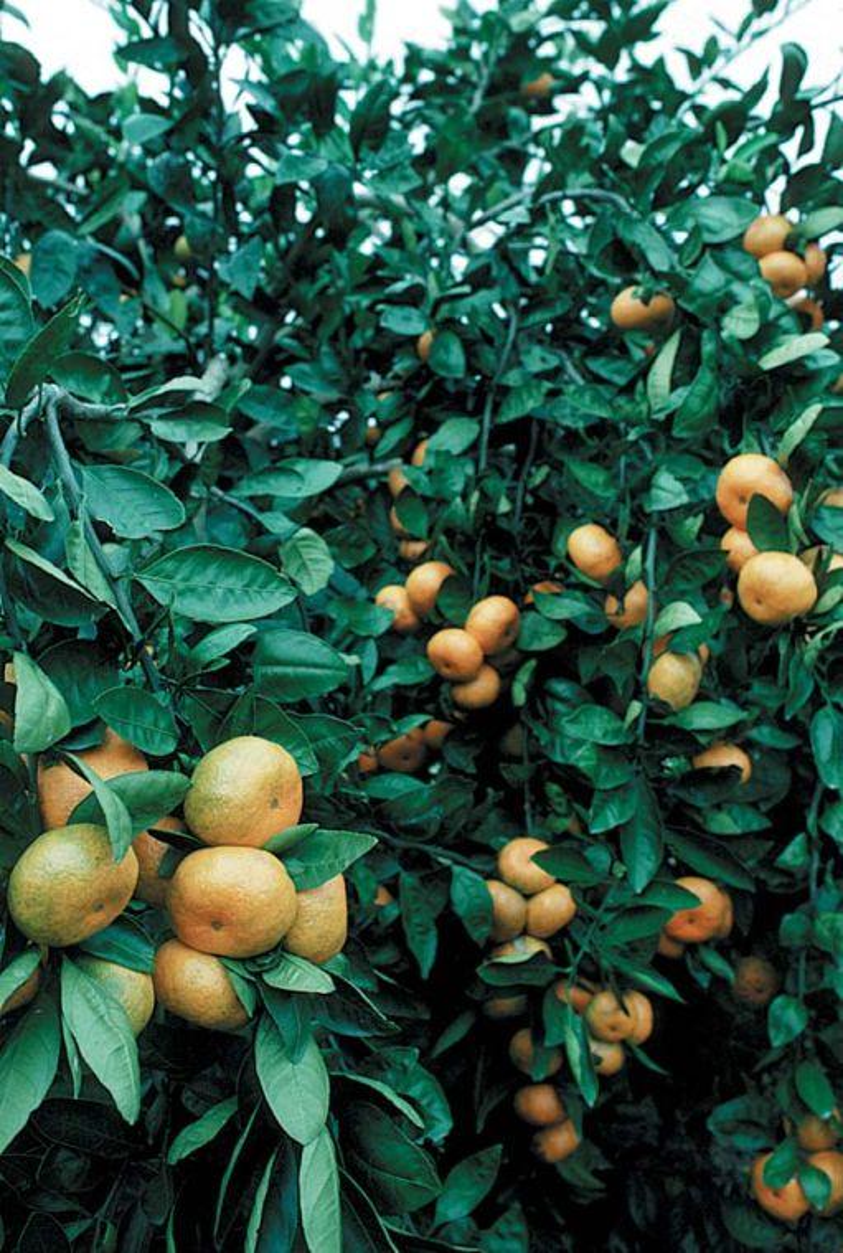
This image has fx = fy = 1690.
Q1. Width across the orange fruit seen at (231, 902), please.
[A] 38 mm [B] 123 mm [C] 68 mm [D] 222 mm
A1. [C] 68 mm

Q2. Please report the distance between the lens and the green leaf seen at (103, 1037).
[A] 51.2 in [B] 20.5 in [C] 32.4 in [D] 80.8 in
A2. [C] 32.4 in

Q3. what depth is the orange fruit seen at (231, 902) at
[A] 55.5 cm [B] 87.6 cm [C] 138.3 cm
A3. [B] 87.6 cm

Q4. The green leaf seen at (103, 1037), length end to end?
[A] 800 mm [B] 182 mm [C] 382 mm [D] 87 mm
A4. [D] 87 mm

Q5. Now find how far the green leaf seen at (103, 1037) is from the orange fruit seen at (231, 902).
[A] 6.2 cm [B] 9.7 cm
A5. [B] 9.7 cm

